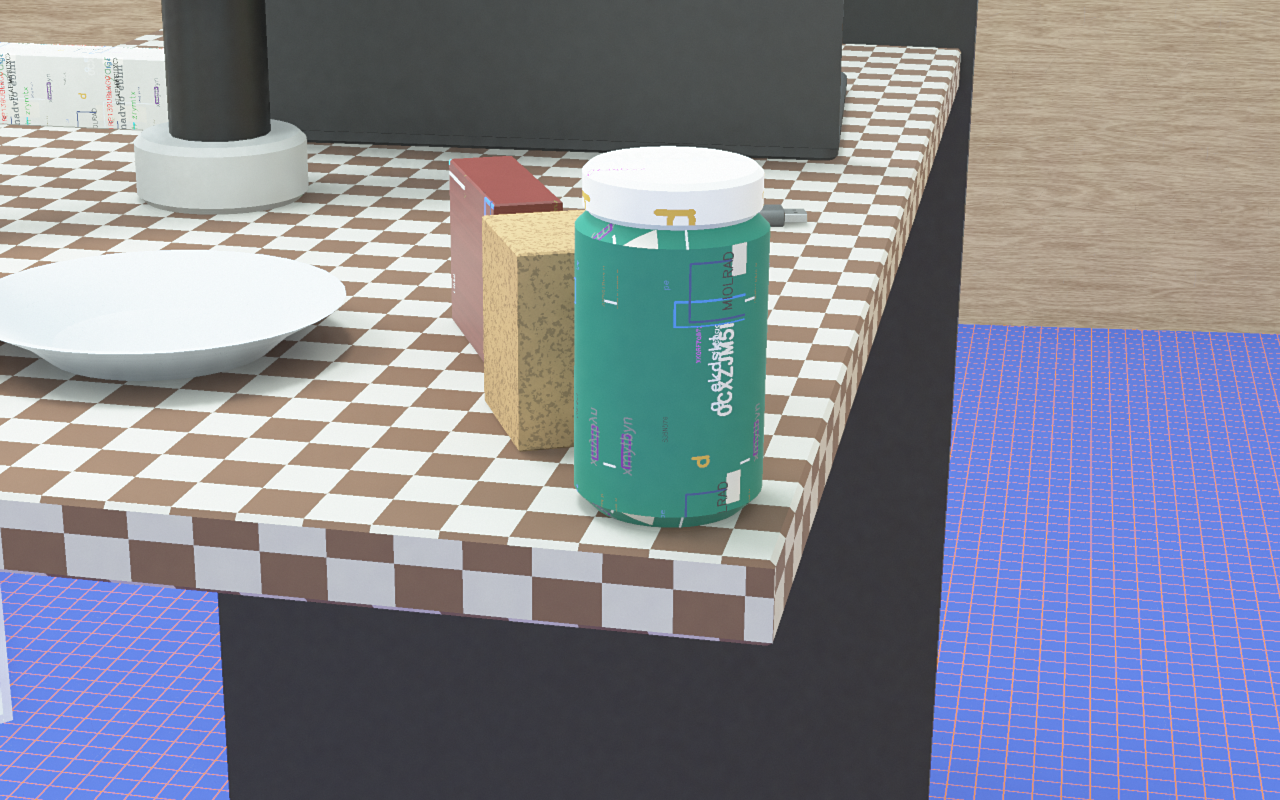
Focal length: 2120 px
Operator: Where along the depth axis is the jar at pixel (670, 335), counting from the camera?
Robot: 67.5 cm
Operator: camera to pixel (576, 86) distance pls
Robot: 123.2 cm
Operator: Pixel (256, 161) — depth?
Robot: 109.6 cm
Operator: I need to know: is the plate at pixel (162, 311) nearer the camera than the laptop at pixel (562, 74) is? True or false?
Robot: True
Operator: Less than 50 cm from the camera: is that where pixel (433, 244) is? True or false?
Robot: False
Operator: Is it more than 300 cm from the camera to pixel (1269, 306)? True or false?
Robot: True
